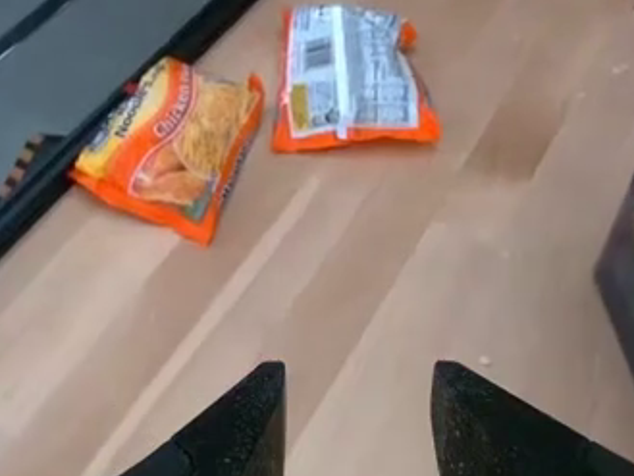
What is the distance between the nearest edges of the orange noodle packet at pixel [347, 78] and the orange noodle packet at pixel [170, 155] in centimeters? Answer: ~1.1 centimetres
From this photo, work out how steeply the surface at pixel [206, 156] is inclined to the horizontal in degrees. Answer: ~35 deg
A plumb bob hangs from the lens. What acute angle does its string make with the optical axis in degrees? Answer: ~35 deg
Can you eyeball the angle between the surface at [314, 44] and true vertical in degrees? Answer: ~72 deg
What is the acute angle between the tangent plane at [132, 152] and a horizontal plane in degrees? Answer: ~25 deg
